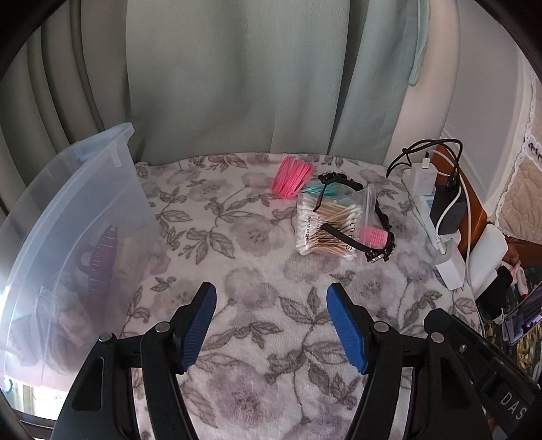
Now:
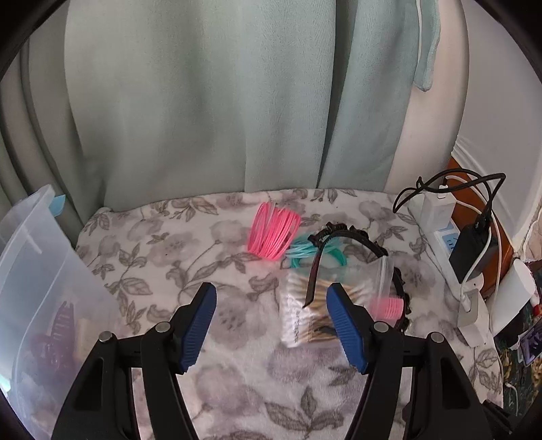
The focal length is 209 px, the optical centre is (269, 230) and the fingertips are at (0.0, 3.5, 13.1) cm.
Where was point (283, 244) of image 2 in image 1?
[299, 185]
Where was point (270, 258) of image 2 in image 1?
[289, 195]
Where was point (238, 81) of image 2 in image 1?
[273, 70]
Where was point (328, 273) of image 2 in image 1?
[330, 199]
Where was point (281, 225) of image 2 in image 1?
[298, 172]
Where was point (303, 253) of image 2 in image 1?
[313, 191]
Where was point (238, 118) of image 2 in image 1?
[270, 97]
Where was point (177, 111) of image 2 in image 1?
[222, 86]
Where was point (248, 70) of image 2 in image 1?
[281, 63]
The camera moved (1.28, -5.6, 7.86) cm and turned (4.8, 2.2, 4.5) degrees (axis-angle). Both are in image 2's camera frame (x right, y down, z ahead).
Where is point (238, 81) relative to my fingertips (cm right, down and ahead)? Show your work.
Same point in image 1: (273, 70)
Lens distortion: too large to triangulate
Depth by eye ≈ 18.6 cm
Right of the camera ≈ -3.5 cm
Down from the camera ≈ -16.5 cm
From the fingertips = (right, down, depth) - fingertips = (-3.5, -16.5, 18.6) - (0.0, 3.5, 13.1) = (-3.5, -20.0, 5.5) cm
Is that point where the fingertips would close? no
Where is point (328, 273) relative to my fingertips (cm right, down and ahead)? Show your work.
Same point in image 1: (330, 199)
Lens distortion: too large to triangulate
Depth by eye ≈ 15.0 cm
Right of the camera ≈ 4.4 cm
Down from the camera ≈ 3.2 cm
From the fingertips = (right, down, depth) - fingertips = (4.4, 3.2, 15.0) - (0.0, 3.5, 13.1) = (4.4, -0.3, 1.9) cm
Is that point where the fingertips would close? no
